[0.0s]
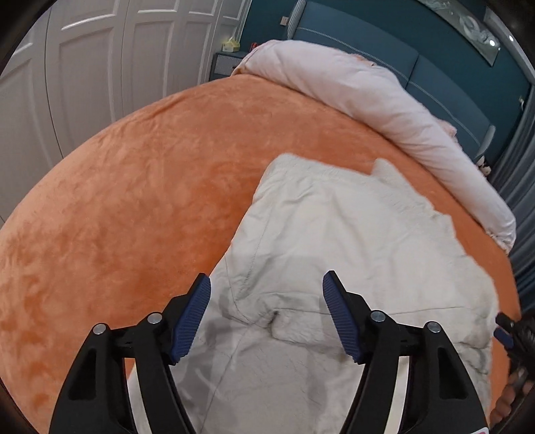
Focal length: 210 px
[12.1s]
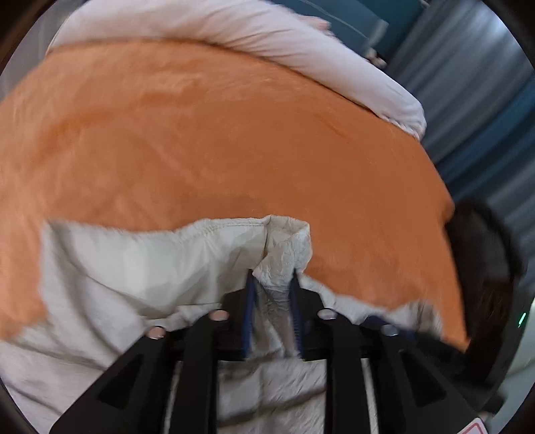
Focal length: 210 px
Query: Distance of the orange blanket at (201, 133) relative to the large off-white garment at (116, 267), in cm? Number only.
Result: 18.1
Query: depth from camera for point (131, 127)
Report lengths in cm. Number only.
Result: 18.3
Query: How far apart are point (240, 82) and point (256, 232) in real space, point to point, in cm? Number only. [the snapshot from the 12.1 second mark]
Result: 33.0
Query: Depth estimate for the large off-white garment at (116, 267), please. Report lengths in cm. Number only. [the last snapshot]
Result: 10.0
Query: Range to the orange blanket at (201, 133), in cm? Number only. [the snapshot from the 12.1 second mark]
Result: 22.0
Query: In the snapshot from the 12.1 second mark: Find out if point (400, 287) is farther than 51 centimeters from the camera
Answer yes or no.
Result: no
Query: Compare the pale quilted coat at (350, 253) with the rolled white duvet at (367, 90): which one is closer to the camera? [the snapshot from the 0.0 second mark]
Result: pale quilted coat
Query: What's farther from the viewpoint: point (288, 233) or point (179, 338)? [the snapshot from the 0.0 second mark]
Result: point (288, 233)
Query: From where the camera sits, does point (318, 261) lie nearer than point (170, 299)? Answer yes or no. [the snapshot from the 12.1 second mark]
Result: no
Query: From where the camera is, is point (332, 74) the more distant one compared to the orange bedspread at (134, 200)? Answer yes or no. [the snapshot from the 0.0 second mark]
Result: yes
